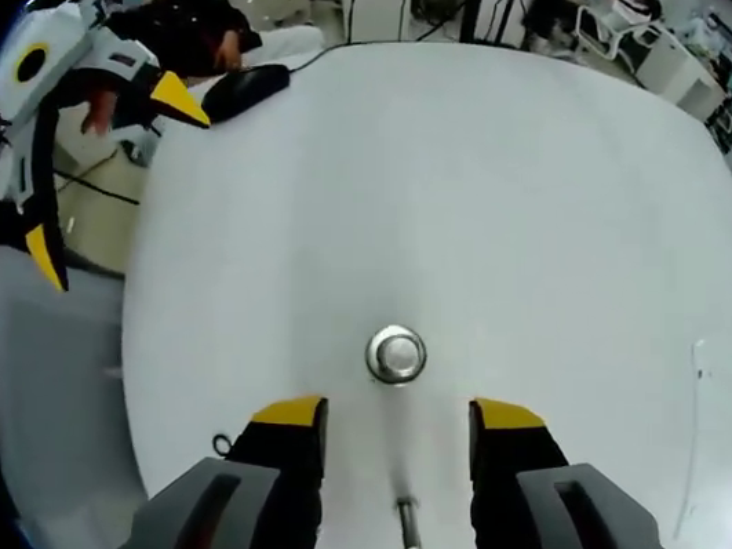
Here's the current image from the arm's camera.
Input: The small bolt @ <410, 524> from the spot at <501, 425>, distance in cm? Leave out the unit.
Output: 11.6
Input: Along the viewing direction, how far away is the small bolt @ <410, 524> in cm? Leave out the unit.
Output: 12.7
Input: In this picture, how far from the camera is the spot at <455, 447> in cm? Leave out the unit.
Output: 16.2
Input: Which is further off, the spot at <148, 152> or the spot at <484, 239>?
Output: spot at <148, 152>
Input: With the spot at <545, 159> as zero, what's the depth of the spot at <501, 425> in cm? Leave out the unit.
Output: -14.9
